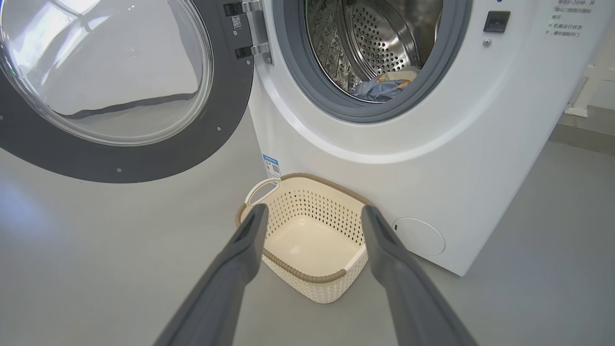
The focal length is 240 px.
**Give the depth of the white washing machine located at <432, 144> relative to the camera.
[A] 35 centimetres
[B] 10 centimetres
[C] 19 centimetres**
A

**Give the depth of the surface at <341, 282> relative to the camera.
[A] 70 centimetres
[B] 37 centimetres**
B

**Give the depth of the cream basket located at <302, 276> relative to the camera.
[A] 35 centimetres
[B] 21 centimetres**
A

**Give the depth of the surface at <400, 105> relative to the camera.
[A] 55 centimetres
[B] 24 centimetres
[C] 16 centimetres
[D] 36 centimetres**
D

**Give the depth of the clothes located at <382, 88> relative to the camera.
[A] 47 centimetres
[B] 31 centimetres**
A

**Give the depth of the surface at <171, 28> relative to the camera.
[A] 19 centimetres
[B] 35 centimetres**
B

